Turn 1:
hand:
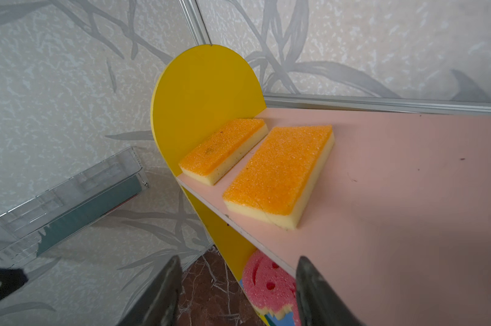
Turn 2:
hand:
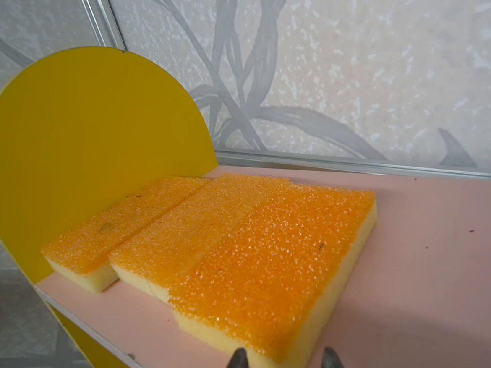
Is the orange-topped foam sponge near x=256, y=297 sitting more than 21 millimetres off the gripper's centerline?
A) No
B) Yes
A
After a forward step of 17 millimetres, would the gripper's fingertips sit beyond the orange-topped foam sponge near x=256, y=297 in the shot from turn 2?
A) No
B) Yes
A
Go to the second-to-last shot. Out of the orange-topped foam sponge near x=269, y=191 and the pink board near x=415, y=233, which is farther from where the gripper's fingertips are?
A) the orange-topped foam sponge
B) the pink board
B
